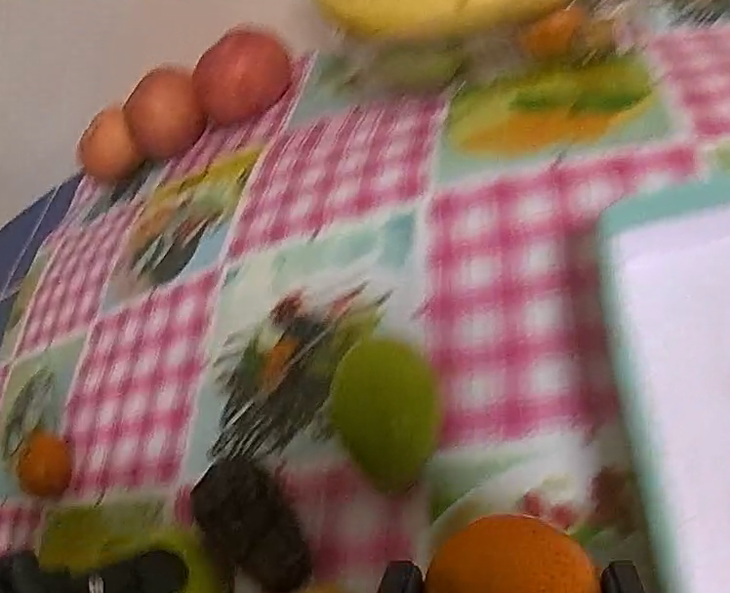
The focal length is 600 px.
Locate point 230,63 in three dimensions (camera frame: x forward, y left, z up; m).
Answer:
(0.420, 0.106, 0.176)

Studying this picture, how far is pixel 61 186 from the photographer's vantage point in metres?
0.637

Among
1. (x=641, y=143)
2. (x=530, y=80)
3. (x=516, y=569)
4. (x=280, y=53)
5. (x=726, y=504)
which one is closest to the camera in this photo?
(x=516, y=569)

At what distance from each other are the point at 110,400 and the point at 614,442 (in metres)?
0.274

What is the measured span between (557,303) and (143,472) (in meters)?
0.209

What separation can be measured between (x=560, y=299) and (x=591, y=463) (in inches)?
2.64

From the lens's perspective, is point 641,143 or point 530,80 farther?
point 530,80

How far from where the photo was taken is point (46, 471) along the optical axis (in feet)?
0.957

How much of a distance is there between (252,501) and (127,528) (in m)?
0.105

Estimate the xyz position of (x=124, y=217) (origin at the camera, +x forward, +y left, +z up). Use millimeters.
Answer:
(456, 195, 70)

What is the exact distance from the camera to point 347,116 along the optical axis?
0.381 meters

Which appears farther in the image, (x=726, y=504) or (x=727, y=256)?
(x=727, y=256)

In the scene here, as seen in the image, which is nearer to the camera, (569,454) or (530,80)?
(569,454)

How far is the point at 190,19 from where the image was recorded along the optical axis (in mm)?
489

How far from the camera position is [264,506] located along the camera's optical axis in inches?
7.79

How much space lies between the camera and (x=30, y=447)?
0.299 metres

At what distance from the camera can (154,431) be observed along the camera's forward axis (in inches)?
11.30

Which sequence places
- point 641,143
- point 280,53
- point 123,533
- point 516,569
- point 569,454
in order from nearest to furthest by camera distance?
1. point 516,569
2. point 569,454
3. point 641,143
4. point 123,533
5. point 280,53

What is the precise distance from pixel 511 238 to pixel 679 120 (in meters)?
0.098

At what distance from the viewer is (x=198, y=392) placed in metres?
0.286

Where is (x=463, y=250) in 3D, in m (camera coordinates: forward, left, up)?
(0.251, -0.041, 0.020)

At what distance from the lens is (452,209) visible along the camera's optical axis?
0.267 meters
